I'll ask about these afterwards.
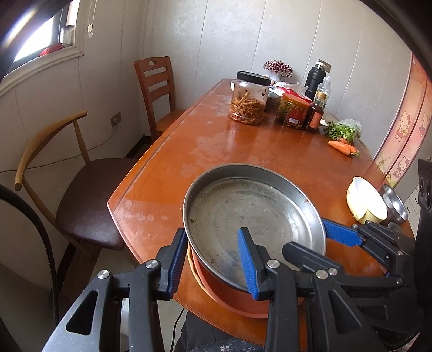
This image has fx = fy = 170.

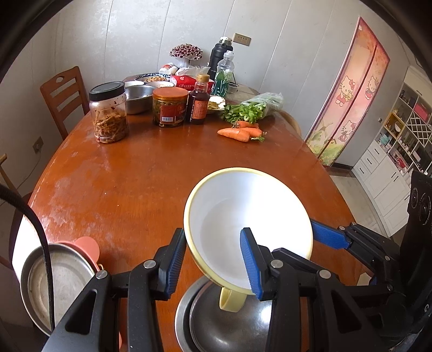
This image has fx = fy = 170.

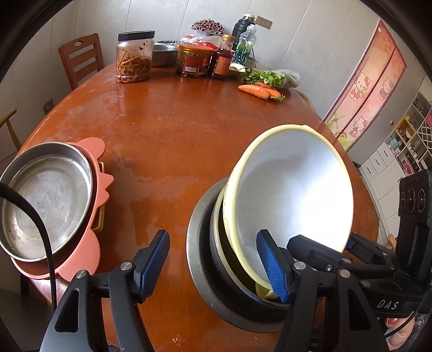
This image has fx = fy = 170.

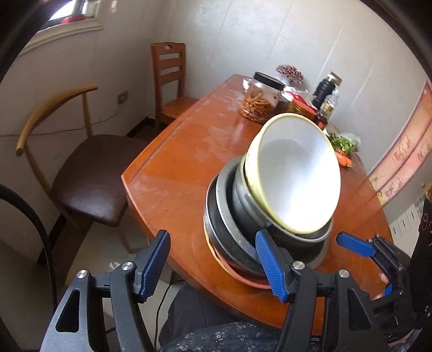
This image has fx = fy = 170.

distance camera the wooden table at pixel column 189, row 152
I'd estimate 27.7 cm.
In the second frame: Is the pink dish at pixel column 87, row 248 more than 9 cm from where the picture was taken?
Yes.
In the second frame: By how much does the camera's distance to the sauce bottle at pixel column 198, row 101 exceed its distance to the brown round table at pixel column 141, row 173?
10.3 cm, approximately.
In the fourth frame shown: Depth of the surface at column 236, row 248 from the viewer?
The depth is 12.3 cm.
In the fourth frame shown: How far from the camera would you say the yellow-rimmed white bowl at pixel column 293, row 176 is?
It's about 16.0 cm away.
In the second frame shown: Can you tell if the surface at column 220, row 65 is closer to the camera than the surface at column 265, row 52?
Yes.
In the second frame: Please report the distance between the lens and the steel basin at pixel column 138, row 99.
That's 39.4 cm.
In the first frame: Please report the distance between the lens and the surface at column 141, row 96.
Depth: 113.6 cm.
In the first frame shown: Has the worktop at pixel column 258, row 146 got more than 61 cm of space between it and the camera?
No.
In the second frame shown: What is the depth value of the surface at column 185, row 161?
I'd say 35.4 cm.
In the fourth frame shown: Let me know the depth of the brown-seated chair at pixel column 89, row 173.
Roughly 53.0 cm from the viewpoint.
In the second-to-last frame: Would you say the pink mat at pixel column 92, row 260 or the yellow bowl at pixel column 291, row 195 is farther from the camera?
The yellow bowl is more distant.
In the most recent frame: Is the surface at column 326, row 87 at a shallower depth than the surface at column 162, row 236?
No.
